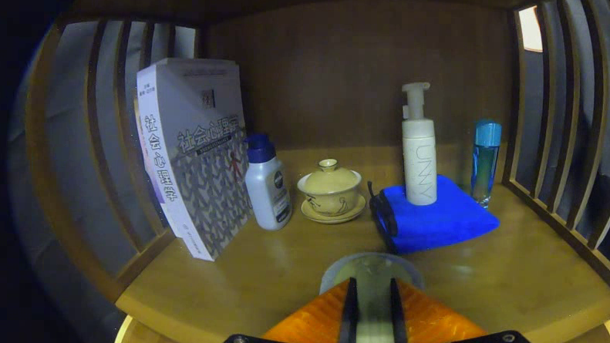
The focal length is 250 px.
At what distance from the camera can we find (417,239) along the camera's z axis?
244 millimetres

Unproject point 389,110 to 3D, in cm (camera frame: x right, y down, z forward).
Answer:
(12.7, -10.9, 36.4)

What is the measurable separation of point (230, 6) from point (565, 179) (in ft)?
1.792

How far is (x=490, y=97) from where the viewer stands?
30.8 centimetres

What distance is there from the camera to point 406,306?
0.099 metres

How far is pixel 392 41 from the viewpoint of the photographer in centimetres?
31.7

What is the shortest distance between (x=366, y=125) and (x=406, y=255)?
0.773 feet

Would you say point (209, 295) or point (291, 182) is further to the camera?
point (291, 182)

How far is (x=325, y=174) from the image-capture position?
32.1 cm

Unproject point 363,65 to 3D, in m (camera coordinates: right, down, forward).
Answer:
(0.080, -0.185, 0.345)

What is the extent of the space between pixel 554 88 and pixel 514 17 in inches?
6.56

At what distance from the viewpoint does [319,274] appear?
237mm

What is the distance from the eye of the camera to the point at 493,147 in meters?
0.248

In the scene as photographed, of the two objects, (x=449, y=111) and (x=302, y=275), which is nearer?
(x=302, y=275)

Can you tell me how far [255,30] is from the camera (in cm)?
35.8

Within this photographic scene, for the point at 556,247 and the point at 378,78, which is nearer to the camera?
the point at 556,247

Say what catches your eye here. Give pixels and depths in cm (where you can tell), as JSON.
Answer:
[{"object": "book", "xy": [196, 155], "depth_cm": 26.8}, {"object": "wooden countertop", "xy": [257, 281], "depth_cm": 23.9}, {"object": "clear round glass jar", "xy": [371, 274]}, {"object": "folded blue cloth", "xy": [439, 219], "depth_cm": 25.8}]
